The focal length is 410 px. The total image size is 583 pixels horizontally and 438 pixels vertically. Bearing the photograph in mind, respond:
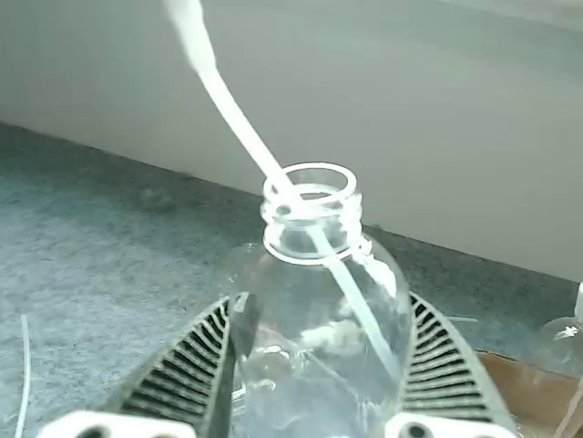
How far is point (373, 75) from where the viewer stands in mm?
426

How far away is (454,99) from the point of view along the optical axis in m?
0.415

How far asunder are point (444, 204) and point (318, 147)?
15.8 cm

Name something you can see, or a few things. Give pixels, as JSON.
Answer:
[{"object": "clear bottle", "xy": [314, 319]}]

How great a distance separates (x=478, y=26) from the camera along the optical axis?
382 millimetres

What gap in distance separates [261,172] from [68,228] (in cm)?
21.9

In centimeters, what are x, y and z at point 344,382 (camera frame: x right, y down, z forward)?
(1.0, 3.9, 9.9)

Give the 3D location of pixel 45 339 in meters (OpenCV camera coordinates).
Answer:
(-0.171, 0.080, 0.274)

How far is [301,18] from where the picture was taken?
421 mm

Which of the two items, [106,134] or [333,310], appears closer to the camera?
[333,310]

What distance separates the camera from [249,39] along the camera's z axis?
0.444 m

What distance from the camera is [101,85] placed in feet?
1.692

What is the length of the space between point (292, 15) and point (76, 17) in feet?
0.874

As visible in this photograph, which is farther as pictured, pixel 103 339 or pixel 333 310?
pixel 103 339

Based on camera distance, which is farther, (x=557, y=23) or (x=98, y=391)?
(x=557, y=23)

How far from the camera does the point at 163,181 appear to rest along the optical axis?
51.3cm

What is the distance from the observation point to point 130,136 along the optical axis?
53.8 centimetres

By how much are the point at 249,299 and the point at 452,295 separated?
34.1 centimetres
